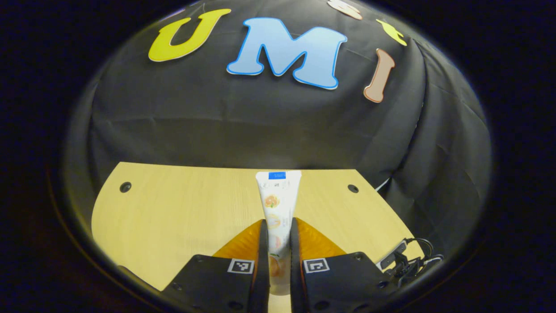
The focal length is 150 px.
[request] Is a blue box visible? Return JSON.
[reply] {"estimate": false}
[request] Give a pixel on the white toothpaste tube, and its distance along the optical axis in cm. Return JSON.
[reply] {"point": [278, 207], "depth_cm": 11.5}
